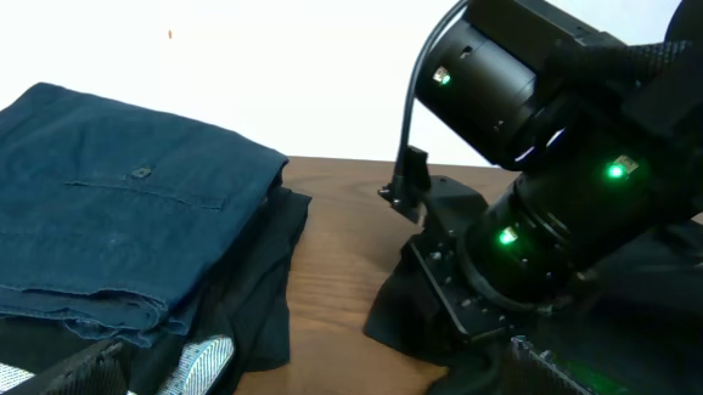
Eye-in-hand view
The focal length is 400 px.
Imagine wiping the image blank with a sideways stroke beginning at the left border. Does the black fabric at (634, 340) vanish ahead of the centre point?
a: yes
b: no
b: no
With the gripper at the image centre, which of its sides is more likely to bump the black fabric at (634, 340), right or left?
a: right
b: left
a: right
